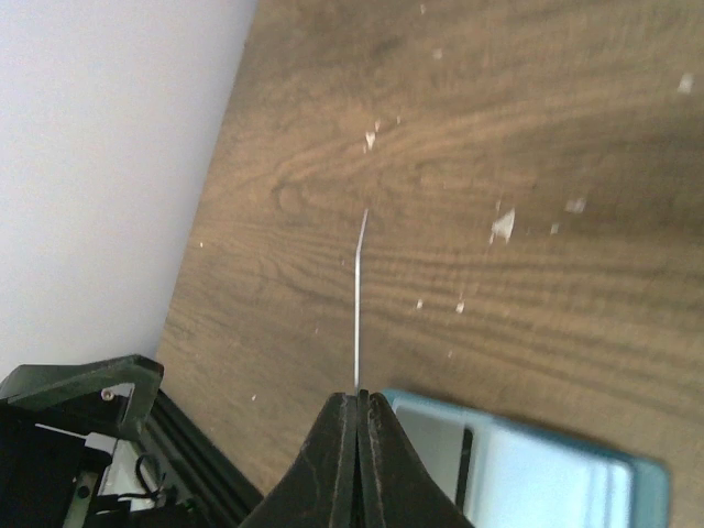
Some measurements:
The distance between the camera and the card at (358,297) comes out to 0.347 m.
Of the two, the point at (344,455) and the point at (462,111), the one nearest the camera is the point at (344,455).
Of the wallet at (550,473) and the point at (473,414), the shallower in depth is the wallet at (550,473).
